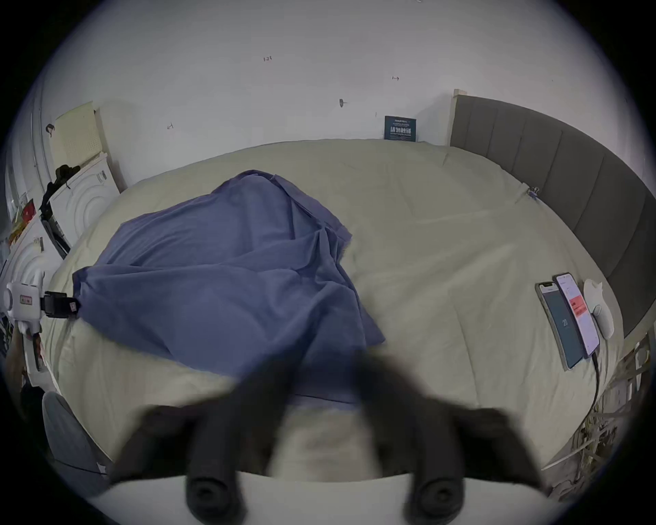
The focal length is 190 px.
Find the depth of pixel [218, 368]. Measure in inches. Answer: 6.8 in.
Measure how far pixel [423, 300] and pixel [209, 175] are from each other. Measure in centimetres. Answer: 68.3 cm.
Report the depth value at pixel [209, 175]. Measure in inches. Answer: 20.7 in.
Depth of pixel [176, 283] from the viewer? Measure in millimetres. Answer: 230 mm.
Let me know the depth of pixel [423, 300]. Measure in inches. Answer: 7.3 in.
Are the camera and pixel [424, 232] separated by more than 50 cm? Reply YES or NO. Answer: NO.
